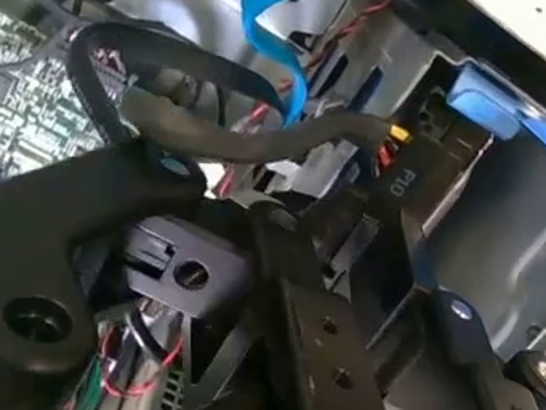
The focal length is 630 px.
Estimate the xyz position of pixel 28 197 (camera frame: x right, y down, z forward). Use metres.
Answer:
(-0.033, -0.001, 0.089)

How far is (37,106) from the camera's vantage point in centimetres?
28.4

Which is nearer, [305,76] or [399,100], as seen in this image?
[399,100]

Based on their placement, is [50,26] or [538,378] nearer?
[538,378]

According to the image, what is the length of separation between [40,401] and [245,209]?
0.183 feet

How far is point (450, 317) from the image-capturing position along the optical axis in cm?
10.8

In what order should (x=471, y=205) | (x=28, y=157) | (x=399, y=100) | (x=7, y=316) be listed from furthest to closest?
(x=28, y=157)
(x=471, y=205)
(x=399, y=100)
(x=7, y=316)

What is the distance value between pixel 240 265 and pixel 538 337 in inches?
3.99

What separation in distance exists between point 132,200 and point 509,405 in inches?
2.52

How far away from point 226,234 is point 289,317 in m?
0.03

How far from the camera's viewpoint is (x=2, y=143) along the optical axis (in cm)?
29.1

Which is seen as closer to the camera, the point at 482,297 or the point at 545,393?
the point at 545,393

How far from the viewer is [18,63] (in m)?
0.28

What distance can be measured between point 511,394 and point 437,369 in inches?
0.53

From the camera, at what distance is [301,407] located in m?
0.07

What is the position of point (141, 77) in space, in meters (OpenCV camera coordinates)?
(-0.055, -0.054, 0.281)

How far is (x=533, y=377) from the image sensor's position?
0.337 feet

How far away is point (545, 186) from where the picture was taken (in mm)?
198

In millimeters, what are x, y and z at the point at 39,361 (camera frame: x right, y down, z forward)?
(-23, 16, 65)

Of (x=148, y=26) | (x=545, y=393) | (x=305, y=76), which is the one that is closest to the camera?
(x=545, y=393)

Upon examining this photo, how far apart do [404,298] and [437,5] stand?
0.248ft

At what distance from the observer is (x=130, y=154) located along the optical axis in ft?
0.36

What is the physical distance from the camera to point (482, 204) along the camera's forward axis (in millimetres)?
228
